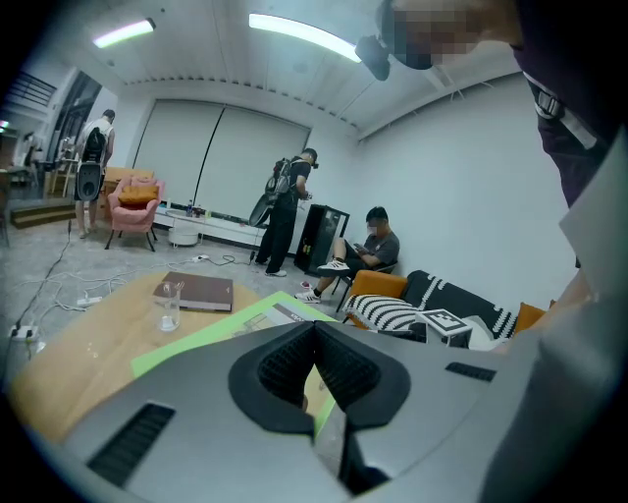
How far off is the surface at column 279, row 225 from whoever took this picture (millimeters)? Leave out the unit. 1853
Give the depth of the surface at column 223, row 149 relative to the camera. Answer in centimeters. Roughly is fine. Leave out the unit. 230
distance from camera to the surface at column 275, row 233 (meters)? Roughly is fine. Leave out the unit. 1.90
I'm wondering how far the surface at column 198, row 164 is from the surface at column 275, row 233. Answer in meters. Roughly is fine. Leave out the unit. 2.26
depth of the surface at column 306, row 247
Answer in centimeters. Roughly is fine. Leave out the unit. 254
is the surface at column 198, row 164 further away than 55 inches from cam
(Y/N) Y
